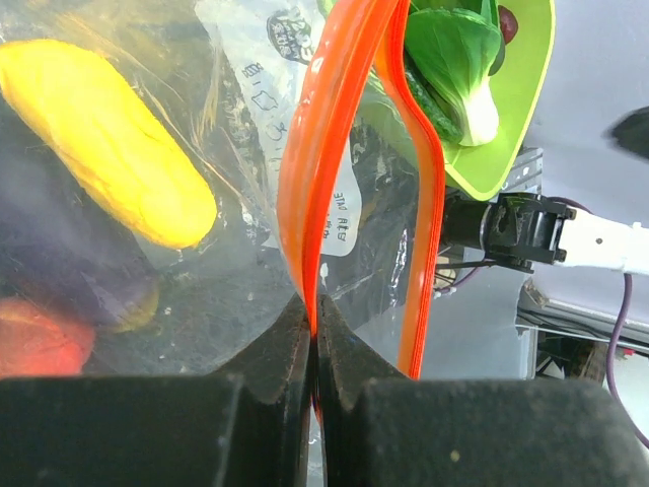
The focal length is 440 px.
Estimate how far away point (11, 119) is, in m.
0.240
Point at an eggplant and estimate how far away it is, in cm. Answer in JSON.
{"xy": [12, 210], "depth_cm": 23.6}
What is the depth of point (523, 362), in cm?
89.8
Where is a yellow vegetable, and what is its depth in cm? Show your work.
Pixel: (69, 93)
Edge pixels: (69, 169), (143, 104)
Apparent size = √((143 - 69)² + (169 - 104)²) = 98 px
True size ≈ 4.8 cm
Distance = focal length · true size / apparent size = 440 · 4.8 / 98 = 21.6 cm
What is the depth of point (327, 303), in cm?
12.8
